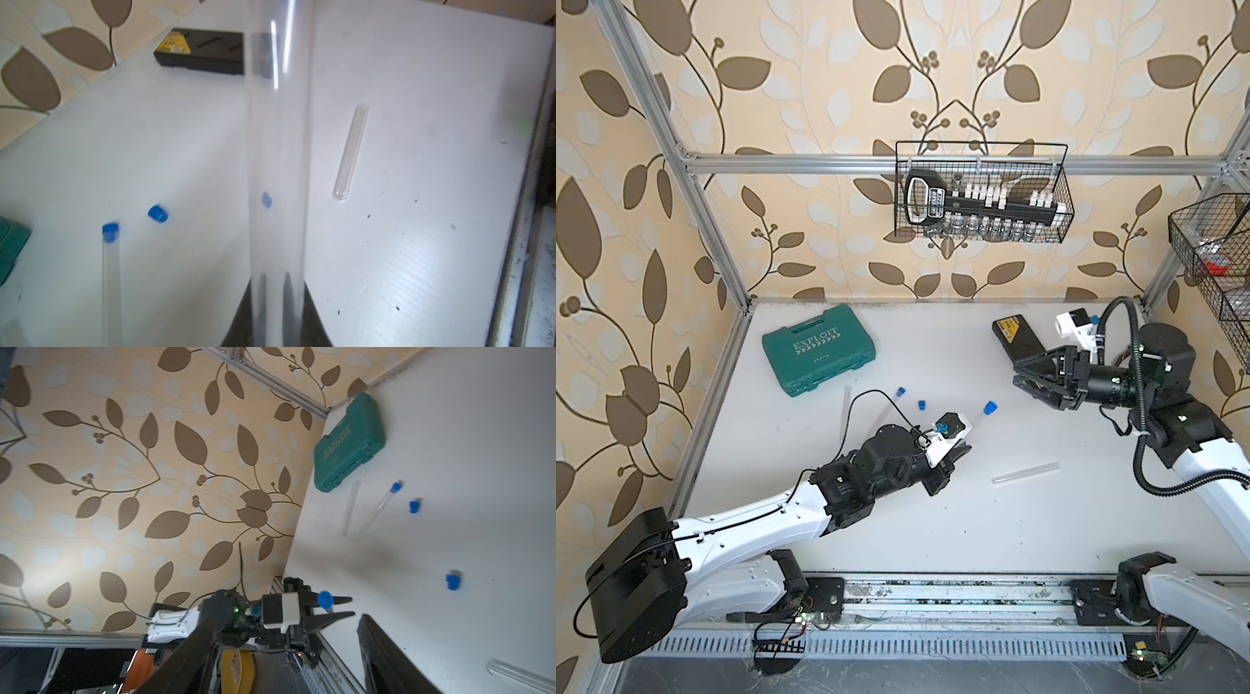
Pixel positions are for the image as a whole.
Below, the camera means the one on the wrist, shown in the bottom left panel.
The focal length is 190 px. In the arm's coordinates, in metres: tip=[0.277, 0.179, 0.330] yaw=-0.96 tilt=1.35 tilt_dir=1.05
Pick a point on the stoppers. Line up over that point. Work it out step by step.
Stoppers: pixel (452, 581)
Spot straight below the gripper: (543, 651)
Error right in the image: about -0.049 m
Error up in the image: about 0.085 m
Image right, in the arm's axes = (cos(yaw), sin(yaw)) = (cos(-0.96), sin(-0.96)) = (0.574, -0.819)
Image up, in the arm's axes = (-sin(yaw), cos(yaw)) = (0.819, 0.574)
Move = error right * image right + error up * image up = -0.049 * (0.574, -0.819) + 0.085 * (0.819, 0.574) = (0.041, 0.089) m
Goal = tip + move = (0.277, 0.179) + (0.041, 0.089) = (0.318, 0.268) m
Distance to move = sqrt(0.041^2 + 0.089^2) = 0.098 m
Lined up to begin with (within 0.02 m)? 0.098 >= 0.02, so no
